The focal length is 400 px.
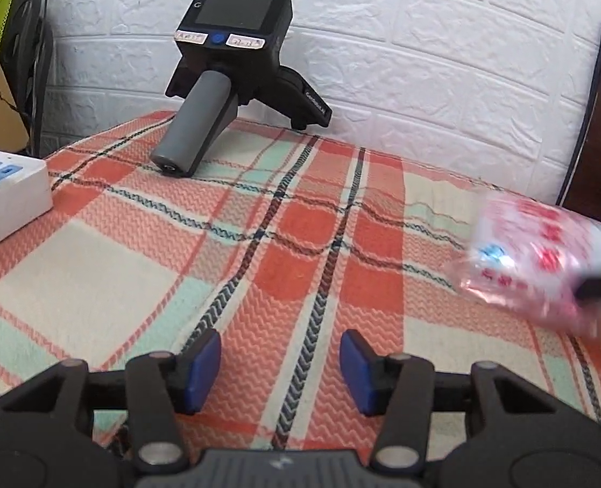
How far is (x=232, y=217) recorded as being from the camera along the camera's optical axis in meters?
0.24

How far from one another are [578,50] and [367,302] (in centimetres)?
38.9

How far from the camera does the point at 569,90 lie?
349mm

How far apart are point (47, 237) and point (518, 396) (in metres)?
0.22

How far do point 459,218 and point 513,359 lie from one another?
0.476ft

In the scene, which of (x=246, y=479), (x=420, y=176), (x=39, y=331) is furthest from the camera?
(x=420, y=176)

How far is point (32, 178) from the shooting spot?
190 mm

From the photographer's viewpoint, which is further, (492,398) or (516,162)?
(516,162)

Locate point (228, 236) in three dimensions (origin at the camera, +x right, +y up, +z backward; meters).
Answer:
(-0.040, 0.004, -0.223)

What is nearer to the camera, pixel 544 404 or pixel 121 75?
pixel 544 404

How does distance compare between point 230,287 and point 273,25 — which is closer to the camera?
point 230,287

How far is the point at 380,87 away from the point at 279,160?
6.44 inches

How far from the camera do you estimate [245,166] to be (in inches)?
11.93

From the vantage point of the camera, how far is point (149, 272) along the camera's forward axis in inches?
7.35

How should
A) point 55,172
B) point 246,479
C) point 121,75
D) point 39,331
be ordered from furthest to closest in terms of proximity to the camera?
1. point 121,75
2. point 55,172
3. point 39,331
4. point 246,479

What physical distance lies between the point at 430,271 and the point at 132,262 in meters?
0.16

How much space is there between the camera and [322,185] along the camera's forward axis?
29.2 centimetres

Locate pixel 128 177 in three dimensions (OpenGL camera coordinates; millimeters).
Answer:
(-118, 46, -257)

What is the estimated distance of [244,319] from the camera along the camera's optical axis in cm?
16.9

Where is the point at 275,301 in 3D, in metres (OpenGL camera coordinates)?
(-0.011, -0.026, -0.182)

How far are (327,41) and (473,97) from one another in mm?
166

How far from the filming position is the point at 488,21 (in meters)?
0.34

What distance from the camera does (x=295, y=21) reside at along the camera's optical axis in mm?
384
